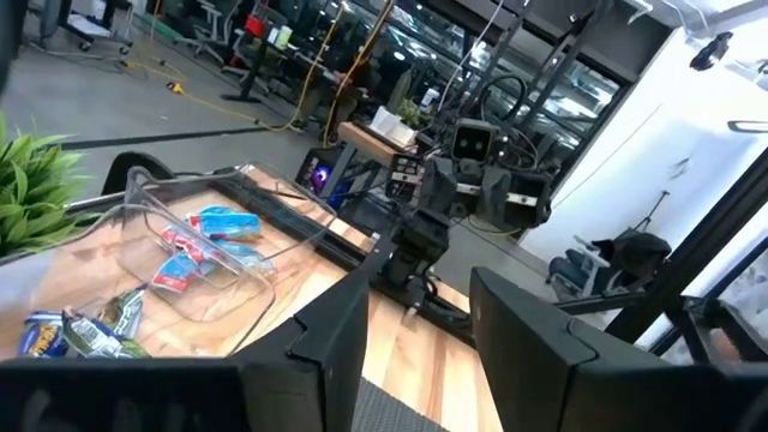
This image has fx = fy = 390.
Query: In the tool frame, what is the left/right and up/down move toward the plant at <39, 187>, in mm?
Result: left by 277 millimeters; down by 22 millimeters
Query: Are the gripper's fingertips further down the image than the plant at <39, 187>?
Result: yes
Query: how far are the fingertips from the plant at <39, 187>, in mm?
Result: 335 millimeters
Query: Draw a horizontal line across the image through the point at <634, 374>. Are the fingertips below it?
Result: no
